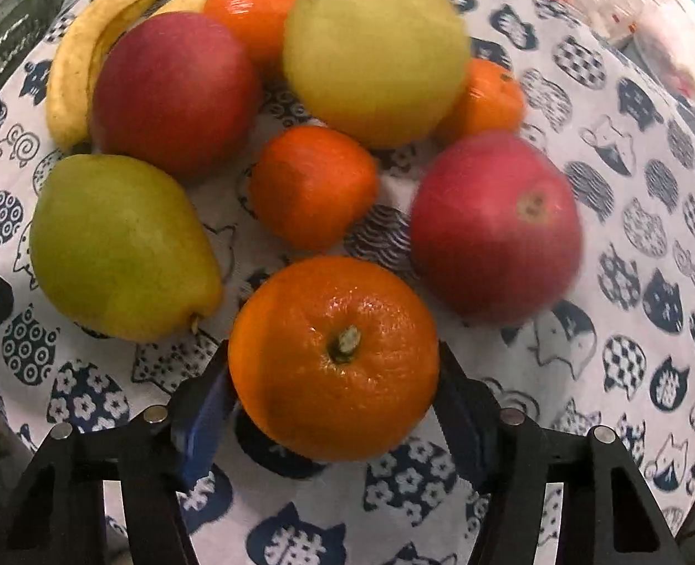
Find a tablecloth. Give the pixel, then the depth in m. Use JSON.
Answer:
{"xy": [551, 518], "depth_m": 0.119}

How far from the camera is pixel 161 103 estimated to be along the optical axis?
0.282 ft

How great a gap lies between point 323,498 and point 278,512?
0.058 feet

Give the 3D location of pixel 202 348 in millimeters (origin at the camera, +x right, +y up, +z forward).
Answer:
(-56, -26, 123)

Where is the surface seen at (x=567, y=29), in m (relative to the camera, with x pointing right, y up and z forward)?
(0.154, 0.169, 0.148)

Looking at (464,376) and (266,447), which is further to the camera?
(266,447)

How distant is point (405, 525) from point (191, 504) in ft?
0.27

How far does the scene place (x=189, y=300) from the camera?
95 millimetres

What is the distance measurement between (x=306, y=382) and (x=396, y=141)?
0.09 metres

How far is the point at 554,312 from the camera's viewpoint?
144mm

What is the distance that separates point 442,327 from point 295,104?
0.13m

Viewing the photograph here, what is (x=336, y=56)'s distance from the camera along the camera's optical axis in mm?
84

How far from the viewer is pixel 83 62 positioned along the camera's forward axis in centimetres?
11.4

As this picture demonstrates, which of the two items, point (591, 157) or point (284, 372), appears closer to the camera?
point (284, 372)

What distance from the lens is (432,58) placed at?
8.4 centimetres

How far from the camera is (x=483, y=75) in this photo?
0.12 m

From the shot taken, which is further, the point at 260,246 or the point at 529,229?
the point at 260,246

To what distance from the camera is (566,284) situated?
9.4cm
